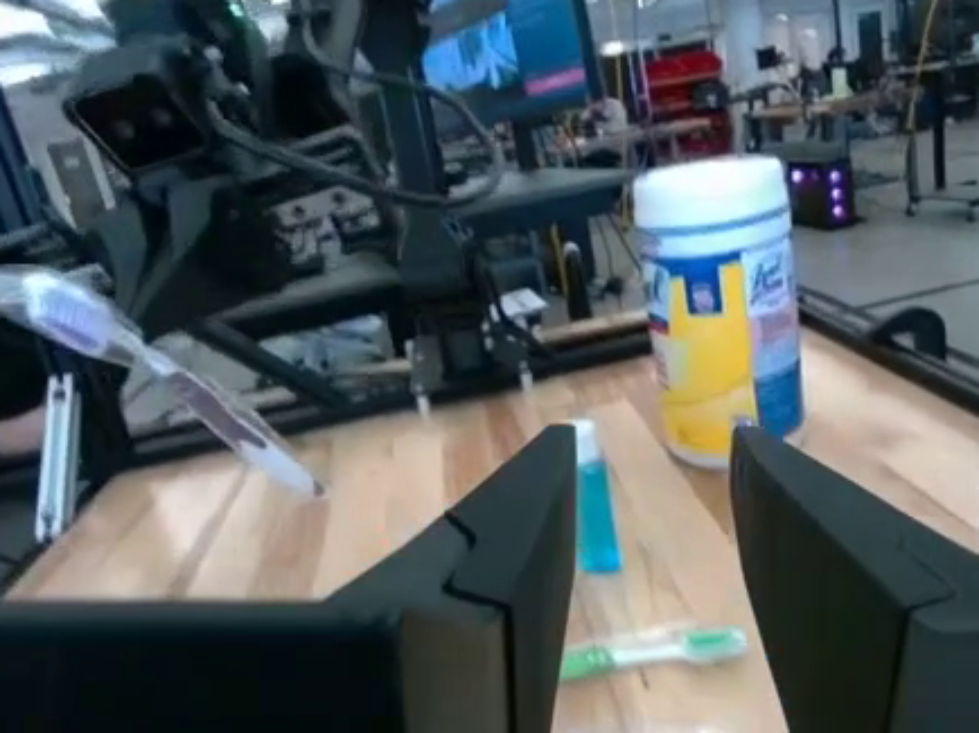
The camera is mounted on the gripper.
Q1. Which of left or right would make the claim 'the toothbrush seen at (702, 646) isn't on the gripper's ___' the truth, judging by the camera view?
A1. Left.

Q2. If the gripper moves right in the camera's view, relative to the toothbrush seen at (702, 646) is it heading toward it or away from it?
A2. Toward it.

